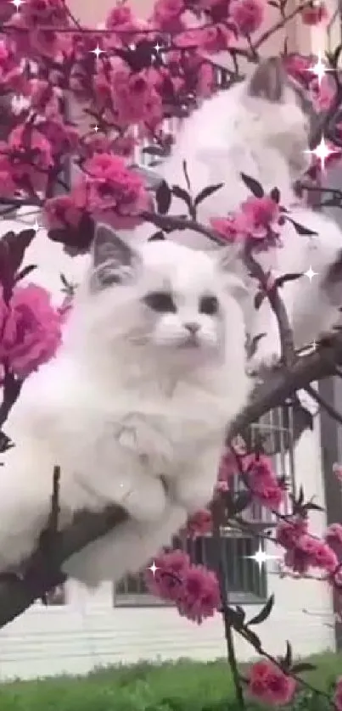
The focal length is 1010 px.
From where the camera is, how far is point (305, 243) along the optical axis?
3.53 feet

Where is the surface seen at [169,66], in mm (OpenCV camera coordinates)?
(-2, -307, 1076)

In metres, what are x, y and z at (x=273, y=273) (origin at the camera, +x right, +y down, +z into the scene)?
(0.11, -0.08, 1.05)

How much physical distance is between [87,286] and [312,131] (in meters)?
0.33

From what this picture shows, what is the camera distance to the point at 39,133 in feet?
3.33

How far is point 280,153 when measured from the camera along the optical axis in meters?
1.10

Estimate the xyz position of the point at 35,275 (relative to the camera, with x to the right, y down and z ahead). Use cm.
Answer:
(-13, -7, 94)

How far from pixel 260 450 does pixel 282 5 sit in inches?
19.7

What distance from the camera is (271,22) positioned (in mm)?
1131

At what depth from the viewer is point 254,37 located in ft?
3.66

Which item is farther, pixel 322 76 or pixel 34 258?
pixel 322 76

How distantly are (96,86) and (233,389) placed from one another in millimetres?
341

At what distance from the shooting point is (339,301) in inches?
43.5

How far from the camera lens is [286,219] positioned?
1061 mm

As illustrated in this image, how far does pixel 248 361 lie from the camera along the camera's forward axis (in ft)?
3.29

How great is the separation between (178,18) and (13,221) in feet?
0.97

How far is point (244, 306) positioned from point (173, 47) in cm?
30

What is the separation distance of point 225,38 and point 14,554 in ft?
1.94

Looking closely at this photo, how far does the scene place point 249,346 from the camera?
3.31 ft
